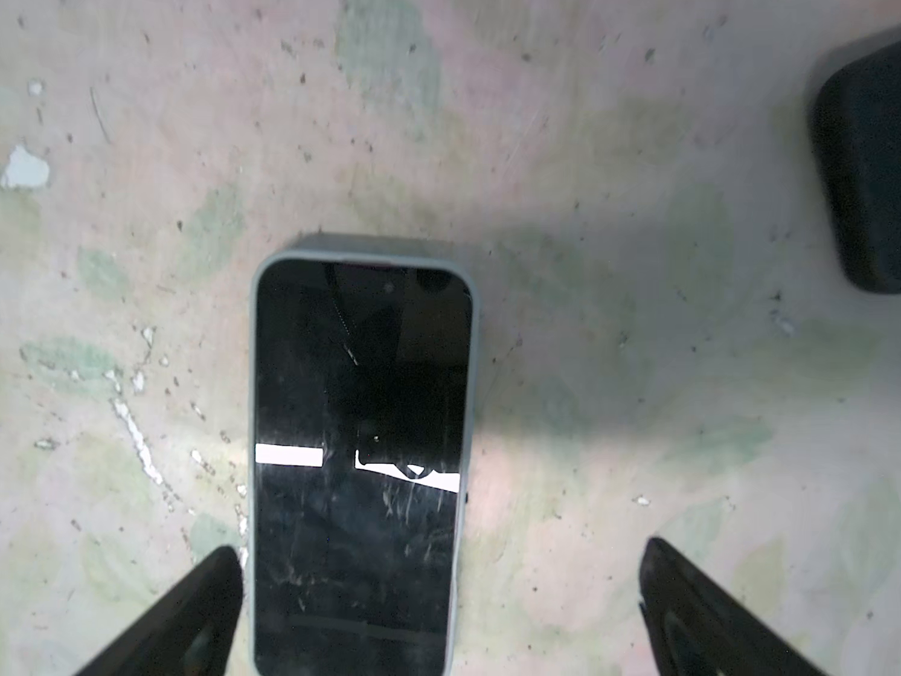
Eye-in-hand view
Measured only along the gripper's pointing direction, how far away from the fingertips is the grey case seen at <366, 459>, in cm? Close to 4.5 cm.
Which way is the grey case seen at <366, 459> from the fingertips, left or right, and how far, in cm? 2.2 cm to the left, more or less.
